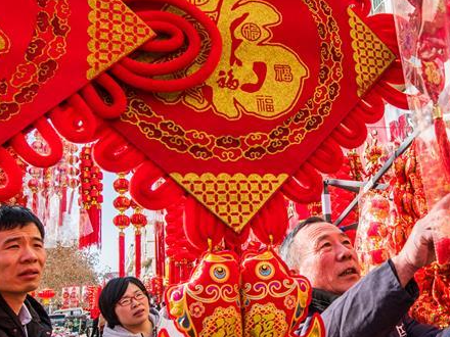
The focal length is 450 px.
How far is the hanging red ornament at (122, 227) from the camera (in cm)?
127.6
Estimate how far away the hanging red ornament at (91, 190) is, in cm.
138.7
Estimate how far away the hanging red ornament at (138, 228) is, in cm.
139.4
